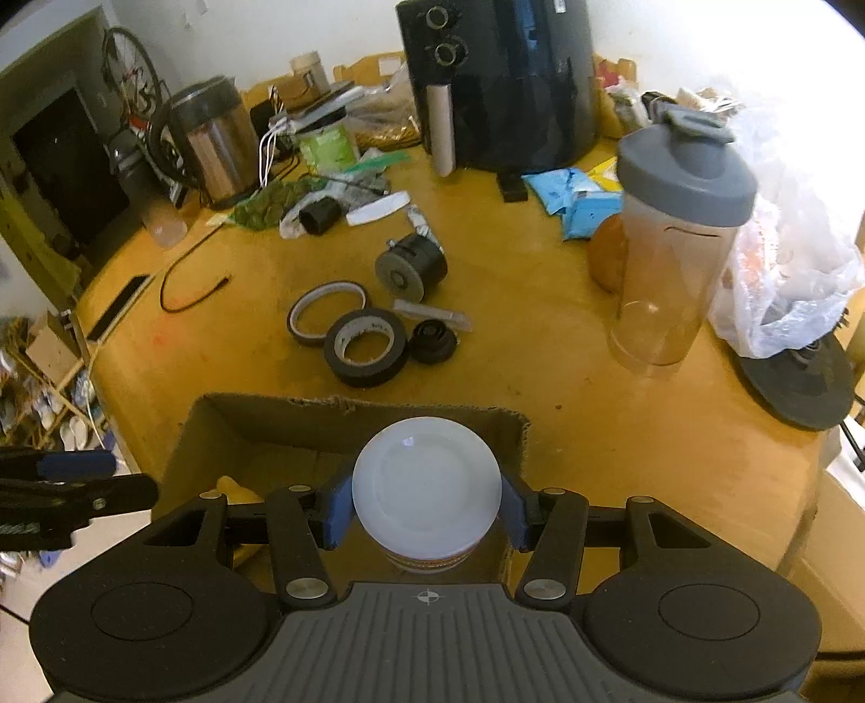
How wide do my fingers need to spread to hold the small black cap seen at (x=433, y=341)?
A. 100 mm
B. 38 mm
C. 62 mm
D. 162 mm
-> B
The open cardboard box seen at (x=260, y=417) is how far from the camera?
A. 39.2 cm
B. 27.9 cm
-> B
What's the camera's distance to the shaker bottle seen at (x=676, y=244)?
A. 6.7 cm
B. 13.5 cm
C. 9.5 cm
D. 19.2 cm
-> D
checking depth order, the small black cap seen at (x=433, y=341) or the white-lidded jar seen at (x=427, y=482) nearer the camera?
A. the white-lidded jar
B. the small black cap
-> A
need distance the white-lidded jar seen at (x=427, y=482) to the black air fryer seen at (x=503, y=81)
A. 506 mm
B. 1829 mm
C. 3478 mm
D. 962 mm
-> A
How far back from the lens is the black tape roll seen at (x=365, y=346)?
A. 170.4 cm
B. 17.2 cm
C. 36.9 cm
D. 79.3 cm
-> C
